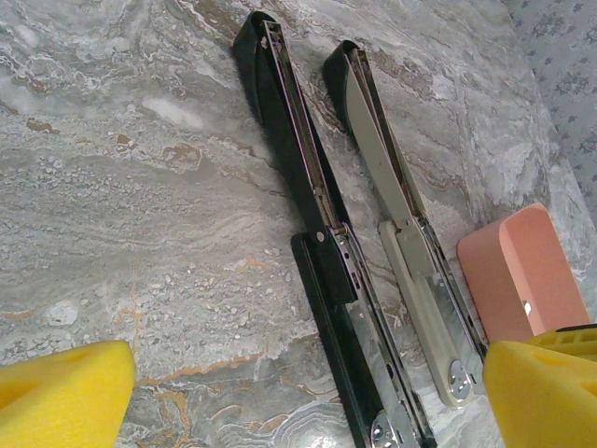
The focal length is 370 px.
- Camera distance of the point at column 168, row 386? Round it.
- 16cm or so.
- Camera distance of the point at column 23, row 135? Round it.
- 16cm or so.
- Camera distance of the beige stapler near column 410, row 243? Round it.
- 27cm or so.
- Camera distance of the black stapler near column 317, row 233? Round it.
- 21cm or so.
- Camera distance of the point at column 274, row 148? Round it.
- 23cm or so.
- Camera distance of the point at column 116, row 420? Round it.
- 9cm or so.
